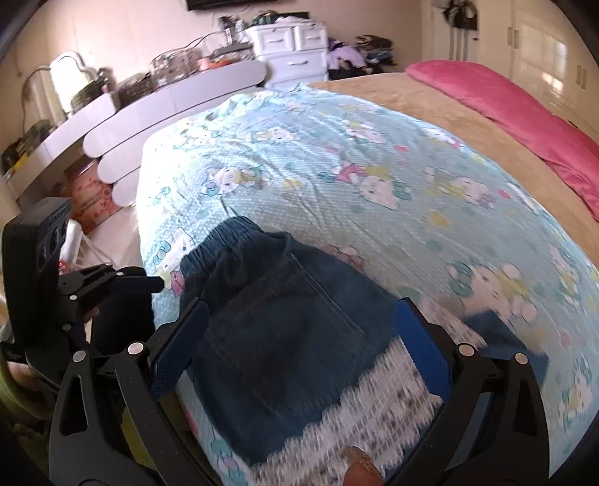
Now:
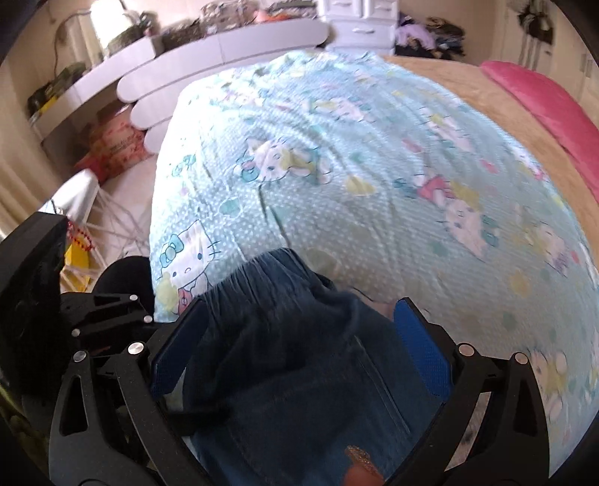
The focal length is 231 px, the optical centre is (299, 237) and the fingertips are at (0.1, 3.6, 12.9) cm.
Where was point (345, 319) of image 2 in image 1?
[283, 245]
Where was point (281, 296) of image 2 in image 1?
[240, 235]
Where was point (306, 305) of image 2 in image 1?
[255, 236]
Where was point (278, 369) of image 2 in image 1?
[243, 285]
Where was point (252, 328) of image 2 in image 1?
[224, 257]
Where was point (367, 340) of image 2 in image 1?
[300, 256]
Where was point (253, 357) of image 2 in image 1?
[226, 277]
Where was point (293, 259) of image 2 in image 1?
[246, 219]
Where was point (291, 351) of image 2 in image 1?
[250, 270]
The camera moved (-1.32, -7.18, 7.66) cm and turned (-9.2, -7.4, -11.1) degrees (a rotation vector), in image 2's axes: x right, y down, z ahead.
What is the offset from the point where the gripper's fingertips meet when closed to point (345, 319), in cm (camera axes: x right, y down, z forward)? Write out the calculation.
Match in image 1: (283, 245)
Lens distortion: small
With the camera's turn undone = (283, 245) rotated by (9.2, 7.4, 11.1) degrees = (315, 208)
Disparity in y = 208 - 319 = -111 px
Pixels from centre = 208 - 237 = -29 px
Depth = (focal length * move down - pixels from centre * move ahead) / disparity = (231 * (-7.18) - (-29) * 7.66) / (-111) = (-1658.58 - (-222.14)) / (-111) = -1436.44 / (-111) = 12.9 cm
Right of the camera ≈ 2.8 cm
Down from the camera ≈ 4.9 cm
Offset = (right, down, depth) - fingertips = (2.8, 4.9, 12.9) - (0.1, 3.6, 12.9) = (2.7, 1.3, 0.0) cm
Would the fingertips close on that exact spot? maybe
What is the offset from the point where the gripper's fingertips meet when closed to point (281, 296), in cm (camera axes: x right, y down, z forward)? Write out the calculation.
Match in image 1: (240, 235)
Lens distortion: small
With the camera's turn undone = (240, 235) rotated by (9.2, 7.4, 11.1) degrees = (275, 190)
Disparity in y = 190 - 296 = -106 px
Pixels from centre = 190 - 237 = -47 px
Depth = (focal length * move down - pixels from centre * move ahead) / disparity = (231 * (-7.18) - (-47) * 7.66) / (-106) = (-1658.58 - (-360.02)) / (-106) = -1298.56 / (-106) = 12.3 cm
Right of the camera = (x - centre x) * depth / focal length = (281 - 299) * 12.3 / 231 = -1.0 cm
Down from the camera = (y - centre y) * depth / focal length = (296 - 237) * 12.3 / 231 = 3.1 cm
Offset = (right, down, depth) - fingertips = (-1.0, 3.1, 12.3) - (0.1, 3.6, 12.9) = (-1.1, -0.5, -0.6) cm
Would the fingertips close on that exact spot? yes
